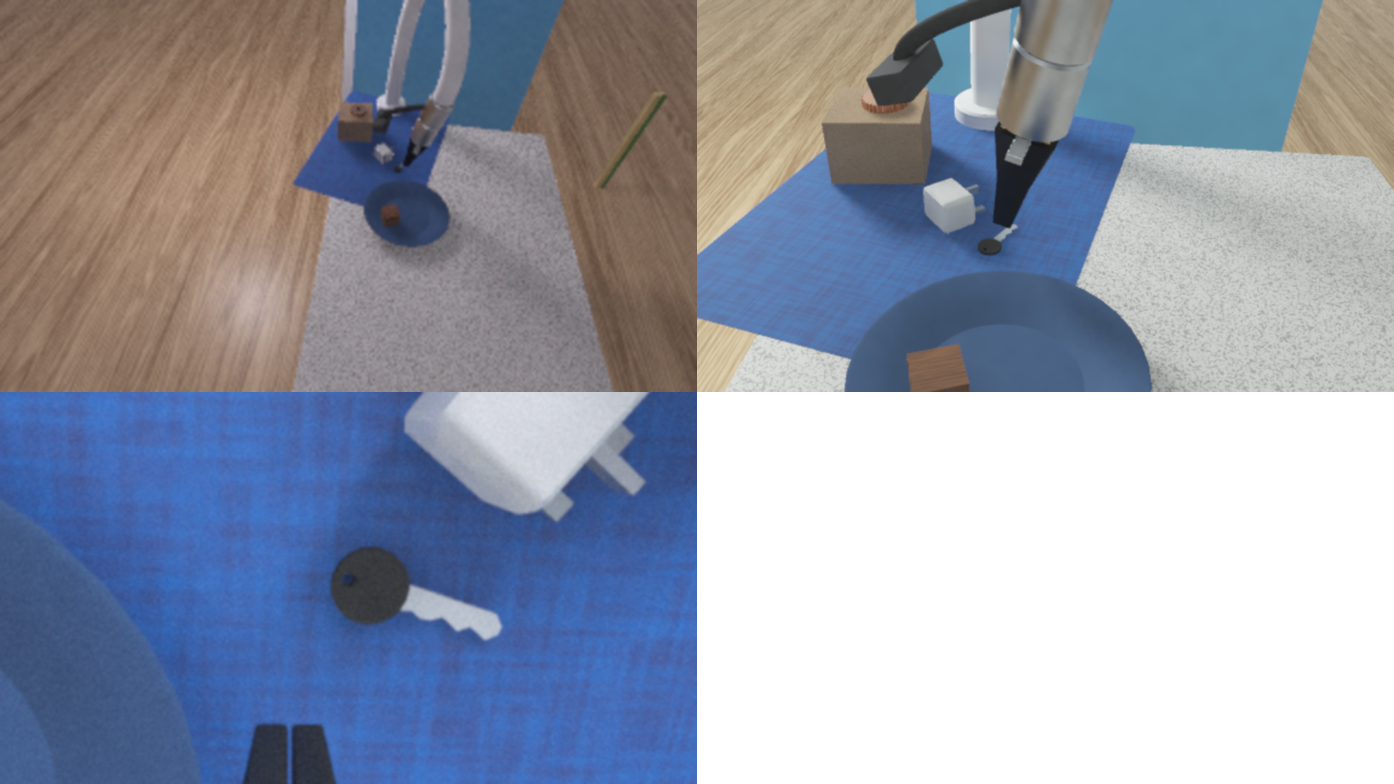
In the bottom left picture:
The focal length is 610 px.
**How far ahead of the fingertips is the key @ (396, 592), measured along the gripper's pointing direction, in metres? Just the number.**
0.054

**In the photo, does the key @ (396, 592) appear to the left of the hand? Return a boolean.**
false

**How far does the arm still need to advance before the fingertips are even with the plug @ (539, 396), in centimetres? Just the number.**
3.7

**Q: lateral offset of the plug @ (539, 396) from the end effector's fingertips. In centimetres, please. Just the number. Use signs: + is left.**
-5.3

